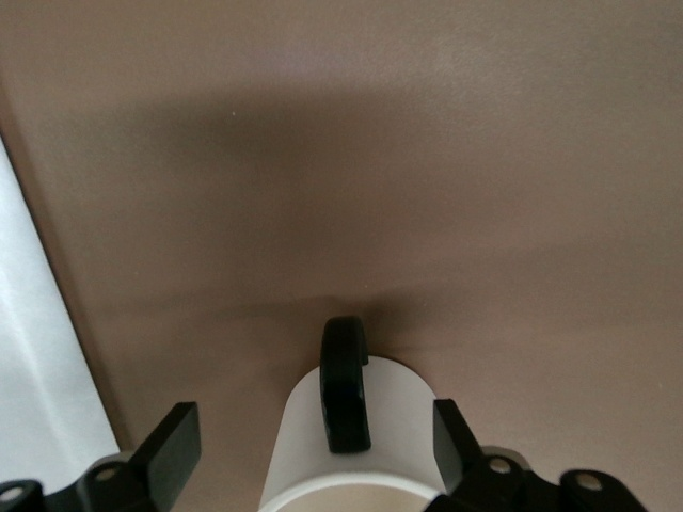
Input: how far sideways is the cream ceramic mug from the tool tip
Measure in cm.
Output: 1.3 to the right
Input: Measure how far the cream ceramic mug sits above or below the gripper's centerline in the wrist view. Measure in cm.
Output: 0.6 down
